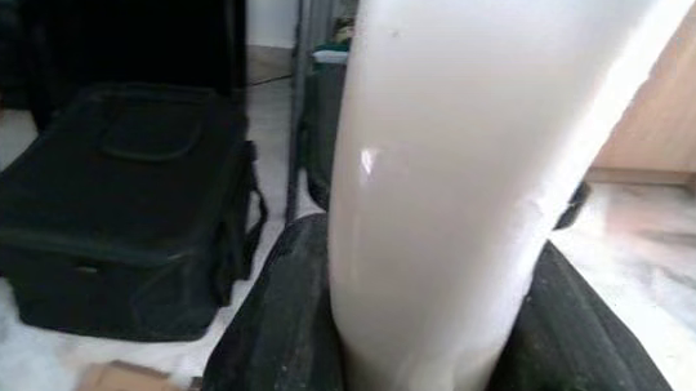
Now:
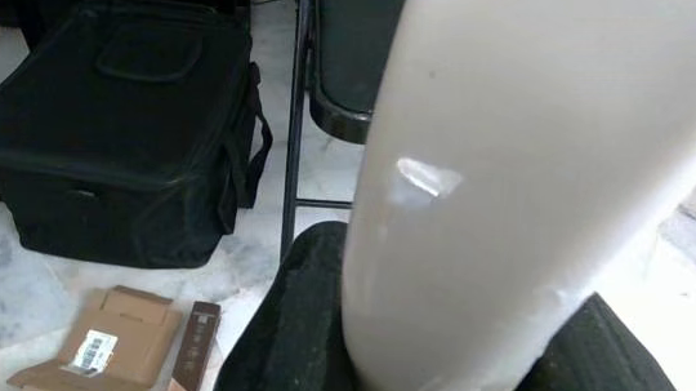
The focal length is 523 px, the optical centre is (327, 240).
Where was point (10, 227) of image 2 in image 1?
[10, 303]
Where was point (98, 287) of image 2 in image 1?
[95, 362]
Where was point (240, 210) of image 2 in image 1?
[237, 282]
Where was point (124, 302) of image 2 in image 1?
[121, 377]
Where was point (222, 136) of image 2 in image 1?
[221, 211]
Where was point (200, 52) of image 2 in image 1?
[200, 132]
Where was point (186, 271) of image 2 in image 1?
[184, 344]
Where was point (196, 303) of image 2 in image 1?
[194, 378]
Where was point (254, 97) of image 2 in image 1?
[251, 173]
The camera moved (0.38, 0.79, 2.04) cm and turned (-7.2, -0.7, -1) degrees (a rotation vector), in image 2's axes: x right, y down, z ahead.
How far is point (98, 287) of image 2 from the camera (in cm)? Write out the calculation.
Match in image 1: (95, 362)
Lens distortion: small
Without the rotation = (95, 362) rotated by (7.2, 0.7, 1) degrees = (106, 290)
Disparity in x = 106 − 98 = 8 px, too small to triangulate
Estimated depth ≈ 88.9 cm
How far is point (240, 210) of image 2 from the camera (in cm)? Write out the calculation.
Match in image 1: (237, 282)
Lens distortion: small
Without the rotation = (237, 282) rotated by (7.2, 0.7, 1) degrees = (244, 215)
Disparity in y = 215 − 210 = 5 px, too small to triangulate
Estimated depth ≈ 101.7 cm
